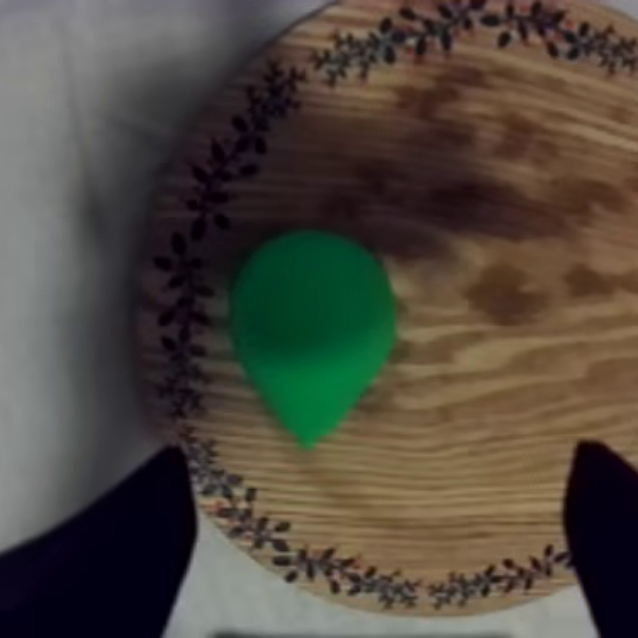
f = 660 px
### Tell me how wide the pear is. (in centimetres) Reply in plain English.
The real-world width of the pear is close to 6.1cm.

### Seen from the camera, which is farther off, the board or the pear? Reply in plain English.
Looking at the board and the pear, the one further back is the board.

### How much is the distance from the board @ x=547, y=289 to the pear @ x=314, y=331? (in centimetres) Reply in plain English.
The board and the pear sit about 12.0cm from each other.

